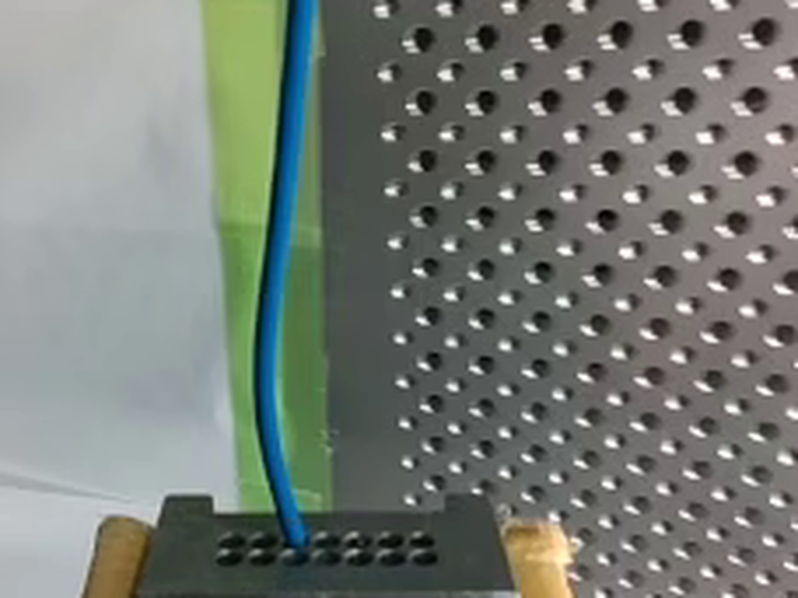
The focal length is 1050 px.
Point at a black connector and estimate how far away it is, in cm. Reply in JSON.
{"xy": [323, 596], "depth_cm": 11.3}
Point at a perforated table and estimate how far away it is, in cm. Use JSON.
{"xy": [705, 309], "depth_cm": 36.1}
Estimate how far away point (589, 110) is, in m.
0.33
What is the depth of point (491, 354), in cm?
39.6
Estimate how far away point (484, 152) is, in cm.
35.2
